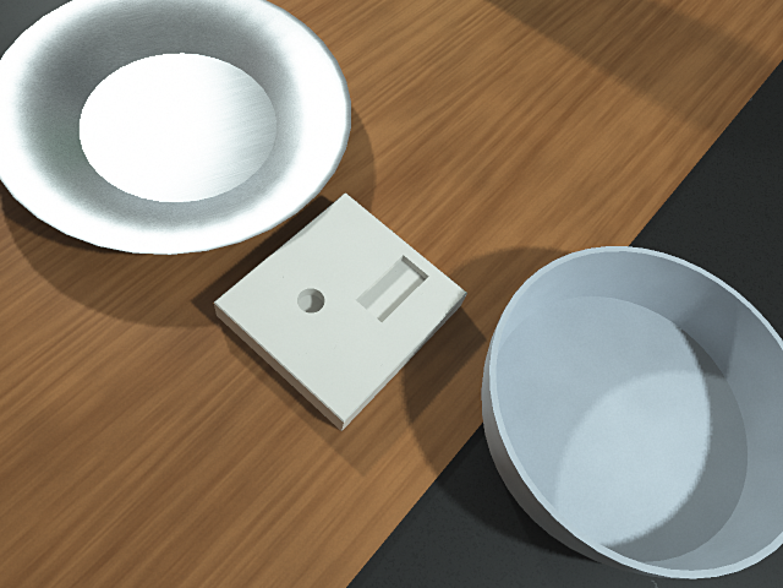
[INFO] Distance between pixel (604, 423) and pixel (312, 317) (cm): 12.3
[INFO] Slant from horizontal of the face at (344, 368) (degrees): 0
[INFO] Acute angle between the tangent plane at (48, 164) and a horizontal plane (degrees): 22
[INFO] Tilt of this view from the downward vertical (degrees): 28
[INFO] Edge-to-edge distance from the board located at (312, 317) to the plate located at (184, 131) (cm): 0.7
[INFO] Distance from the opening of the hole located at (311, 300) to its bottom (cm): 0.6
